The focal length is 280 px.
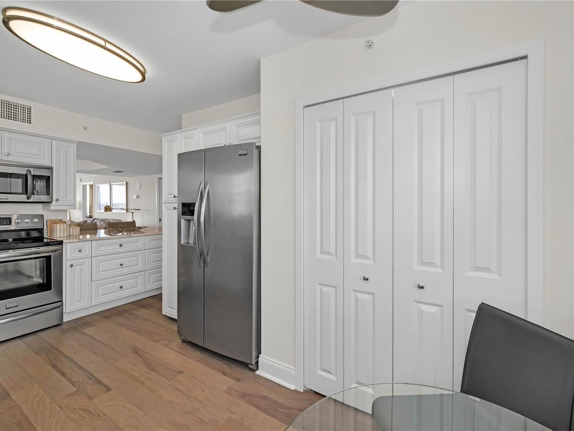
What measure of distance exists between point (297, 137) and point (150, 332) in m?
2.63

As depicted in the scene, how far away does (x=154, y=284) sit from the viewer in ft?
14.7

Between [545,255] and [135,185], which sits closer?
[545,255]

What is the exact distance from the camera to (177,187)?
298 centimetres

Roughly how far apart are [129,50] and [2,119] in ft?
6.97

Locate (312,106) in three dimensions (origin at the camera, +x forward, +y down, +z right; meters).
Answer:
(2.06, -0.80, 0.19)

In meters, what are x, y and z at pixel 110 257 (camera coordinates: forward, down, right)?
(3.86, 0.56, -2.35)

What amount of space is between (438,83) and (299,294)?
5.35 ft

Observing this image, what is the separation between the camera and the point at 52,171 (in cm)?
359

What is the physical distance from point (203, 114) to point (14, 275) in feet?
8.91

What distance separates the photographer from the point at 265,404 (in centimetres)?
195

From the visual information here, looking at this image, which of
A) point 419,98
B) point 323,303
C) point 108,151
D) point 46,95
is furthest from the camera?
point 108,151

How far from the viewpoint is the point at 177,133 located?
11.0 feet

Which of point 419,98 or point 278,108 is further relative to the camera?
point 278,108

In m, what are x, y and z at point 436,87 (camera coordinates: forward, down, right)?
(1.59, -0.73, 0.86)

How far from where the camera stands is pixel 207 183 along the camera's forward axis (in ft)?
8.46

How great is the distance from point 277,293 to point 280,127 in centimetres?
132

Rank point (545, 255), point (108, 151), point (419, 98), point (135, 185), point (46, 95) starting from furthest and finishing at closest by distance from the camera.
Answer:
point (135, 185), point (108, 151), point (46, 95), point (419, 98), point (545, 255)

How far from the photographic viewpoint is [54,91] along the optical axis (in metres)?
3.12

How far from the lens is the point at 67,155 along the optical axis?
370 cm

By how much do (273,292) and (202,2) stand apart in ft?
6.65

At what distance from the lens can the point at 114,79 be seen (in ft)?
8.25

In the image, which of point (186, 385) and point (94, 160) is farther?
point (94, 160)
